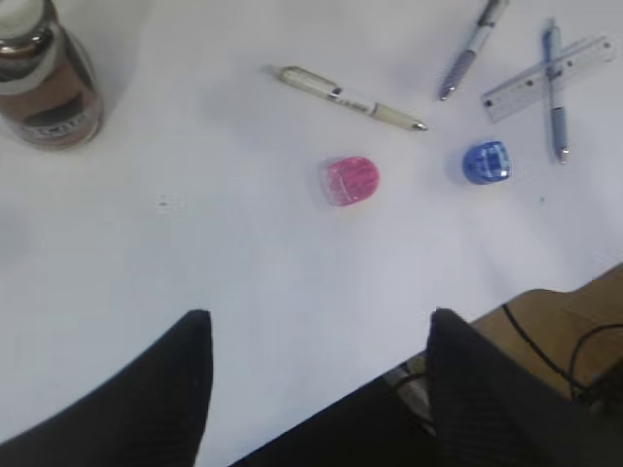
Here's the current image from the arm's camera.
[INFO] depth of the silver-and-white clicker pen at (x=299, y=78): 385 millimeters
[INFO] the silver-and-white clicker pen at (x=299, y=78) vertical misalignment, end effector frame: 39 millimeters up
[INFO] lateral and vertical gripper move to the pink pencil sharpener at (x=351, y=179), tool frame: 28 millimeters right; 37 millimeters down
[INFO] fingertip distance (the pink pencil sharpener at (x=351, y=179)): 273 millimeters
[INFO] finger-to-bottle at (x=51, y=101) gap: 207 millimeters
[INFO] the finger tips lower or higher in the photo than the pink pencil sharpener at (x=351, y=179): lower
